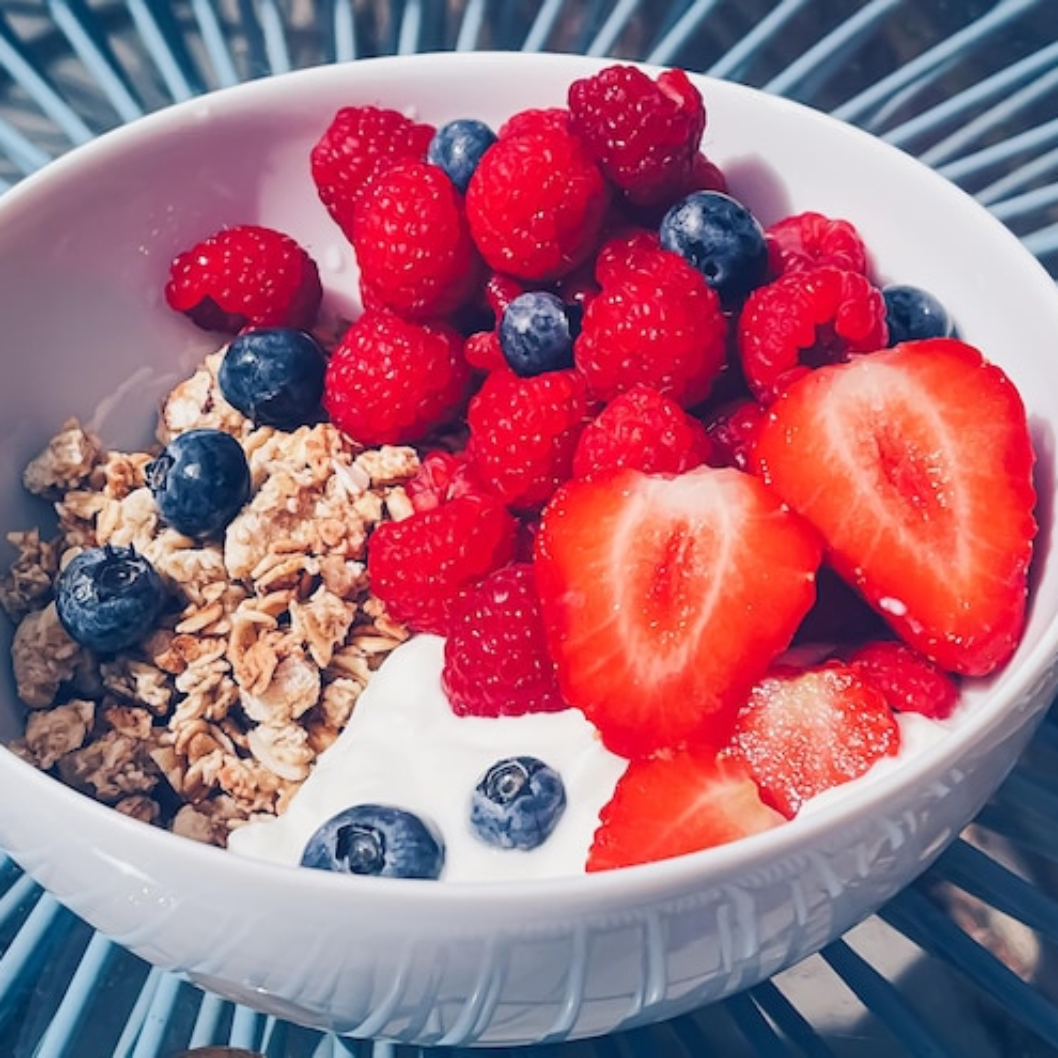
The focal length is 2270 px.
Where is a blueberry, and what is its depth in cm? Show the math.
Position in the image: (375, 843)
Opposite edges: (308, 841), (441, 847)
Apparent span = sqrt((441 - 308)^2 + (847 - 841)^2) = 133 px
Physical span ≈ 1.4 cm
Distance from the camera = focal length * physical span / apparent span = 2270 * 1.4 / 133 = 23.9 cm
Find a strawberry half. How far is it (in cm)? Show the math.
Position in the image: (915, 492)
Opposite edges: (851, 360), (1005, 659)
Apparent span = sqrt((1005 - 851)^2 + (659 - 360)^2) = 336 px
Physical span ≈ 3.8 cm
Distance from the camera = focal length * physical span / apparent span = 2270 * 3.8 / 336 = 25.7 cm
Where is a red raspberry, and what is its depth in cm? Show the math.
Position in the image: (652, 330)
Opposite edges: (618, 259), (687, 407)
Apparent span = sqrt((687 - 618)^2 + (407 - 259)^2) = 163 px
Physical span ≈ 1.9 cm
Distance from the camera = focal length * physical span / apparent span = 2270 * 1.9 / 163 = 26.5 cm
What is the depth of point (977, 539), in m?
0.25
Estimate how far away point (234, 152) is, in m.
0.30
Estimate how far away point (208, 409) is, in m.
0.30
